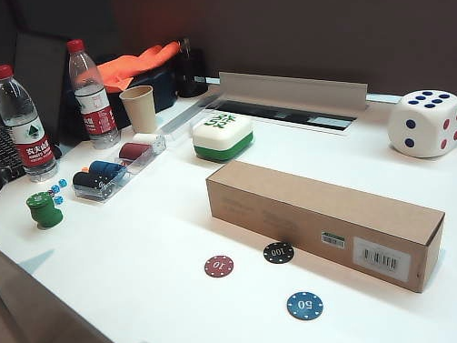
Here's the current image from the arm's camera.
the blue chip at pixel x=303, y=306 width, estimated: 3.9 cm
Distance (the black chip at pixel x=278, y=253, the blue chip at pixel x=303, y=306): 9.0 cm
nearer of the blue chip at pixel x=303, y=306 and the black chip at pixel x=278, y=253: the blue chip
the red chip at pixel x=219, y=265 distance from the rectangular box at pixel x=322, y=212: 14.7 cm
